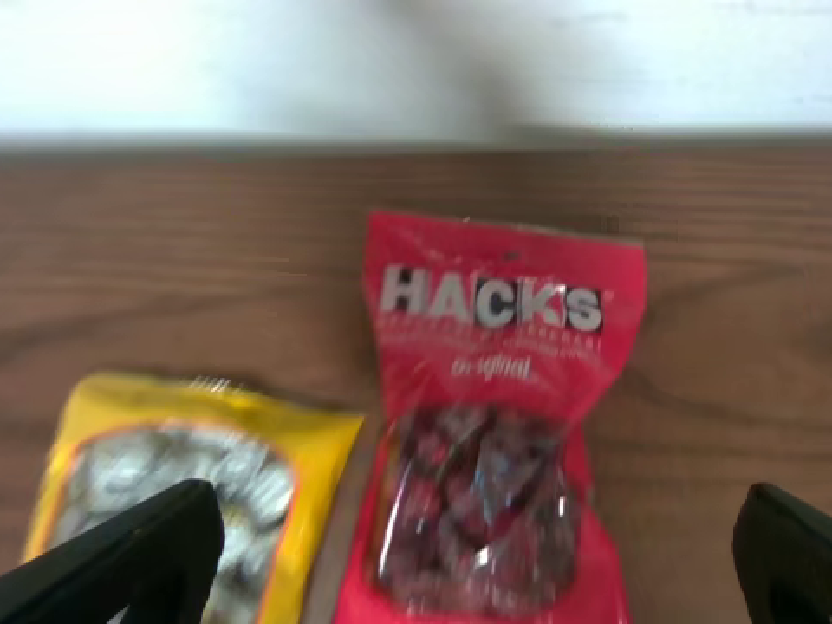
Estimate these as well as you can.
(1) Before grasping the yellow cracker packet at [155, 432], should you move the gripper right?
a) Yes
b) No
Solution: b
(2) Estimate how much forward motion is left before the fingertips come level with the yellow cracker packet.
a) 9 centimeters
b) 6 centimeters
Solution: a
